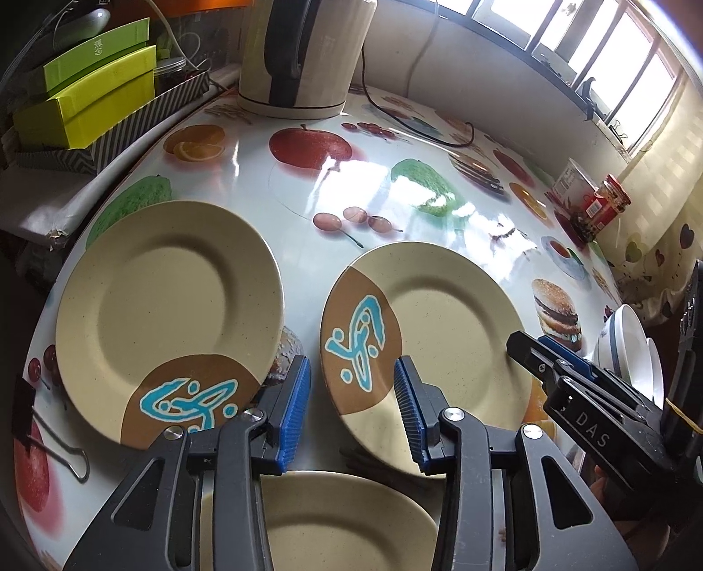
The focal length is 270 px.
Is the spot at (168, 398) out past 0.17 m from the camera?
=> No
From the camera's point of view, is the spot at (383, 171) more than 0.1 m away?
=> Yes
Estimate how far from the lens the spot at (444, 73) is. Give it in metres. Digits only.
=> 0.370
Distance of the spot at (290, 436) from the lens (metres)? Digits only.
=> 0.076
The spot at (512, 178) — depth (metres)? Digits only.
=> 0.359
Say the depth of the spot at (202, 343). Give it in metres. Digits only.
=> 0.123
